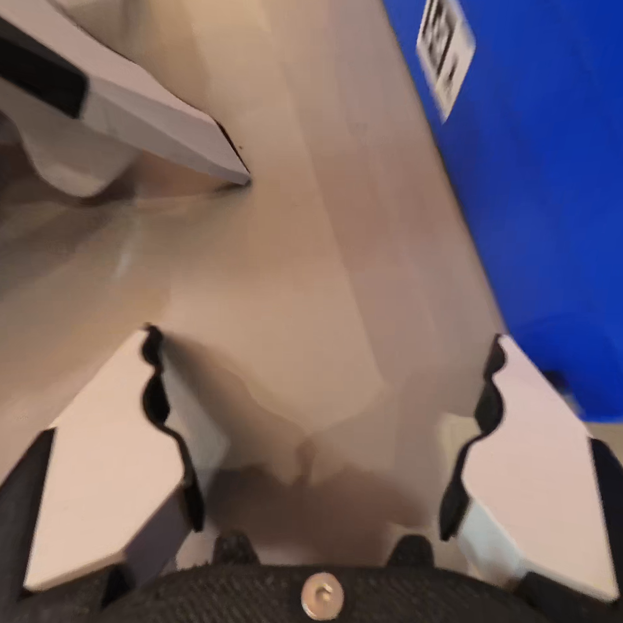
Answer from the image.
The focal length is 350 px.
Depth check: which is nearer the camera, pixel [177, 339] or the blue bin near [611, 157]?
blue bin near [611, 157]
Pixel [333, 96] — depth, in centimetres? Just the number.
18.7
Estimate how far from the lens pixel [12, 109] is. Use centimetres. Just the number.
12.5
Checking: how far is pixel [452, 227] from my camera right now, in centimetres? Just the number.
16.8
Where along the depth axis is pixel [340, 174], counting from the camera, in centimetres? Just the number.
17.5
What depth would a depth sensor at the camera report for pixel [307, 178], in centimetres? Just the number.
17.4
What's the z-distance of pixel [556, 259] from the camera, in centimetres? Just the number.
10.8
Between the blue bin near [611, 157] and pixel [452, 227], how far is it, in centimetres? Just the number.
8.8
